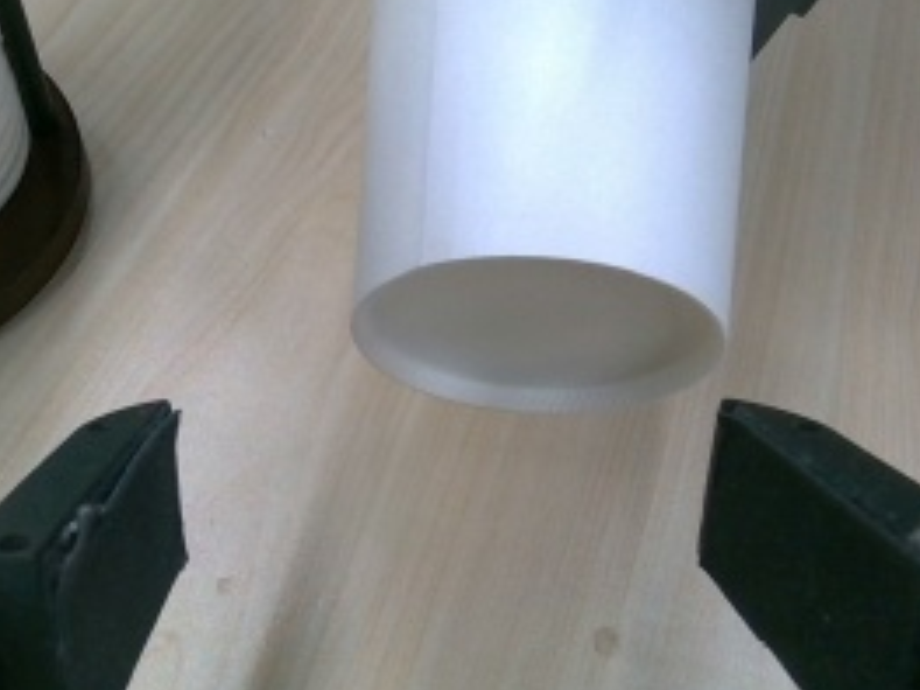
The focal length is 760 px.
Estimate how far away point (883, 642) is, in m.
0.069
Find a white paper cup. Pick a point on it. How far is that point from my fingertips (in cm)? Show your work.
Where the fingertips would meet: pixel (432, 449), depth ≈ 11.4 cm
White paper cup: pixel (561, 96), depth ≈ 9.0 cm
Forward = object depth - fingertip depth = 9.0 - 11.4 = -2.4 cm
Right of the fingertips ≈ 1.3 cm
Down from the fingertips ≈ -4.3 cm
Distance = sqrt(forward^2 + right^2 + down^2) = sqrt((-2.4)^2 + 1.3^2 + (-4.3)^2) = 5.1 cm
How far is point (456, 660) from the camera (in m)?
0.163
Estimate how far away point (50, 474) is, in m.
0.078
